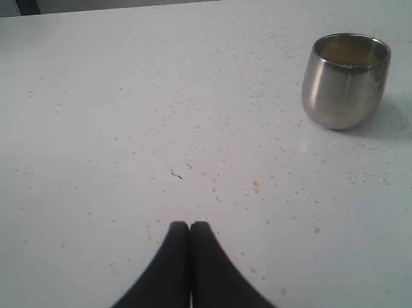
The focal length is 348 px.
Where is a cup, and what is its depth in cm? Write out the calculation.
Pixel: (345, 79)
Opposite edges: (332, 129), (356, 33)
Apparent span = √((356 - 332)² + (129 - 33)²) = 99 px
Real span ≈ 9.4 cm
Distance = focal length · real span / apparent span = 348 · 9.4 / 99 = 33.0 cm
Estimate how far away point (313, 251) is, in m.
0.261
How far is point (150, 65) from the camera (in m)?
0.494
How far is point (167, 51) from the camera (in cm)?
52.0
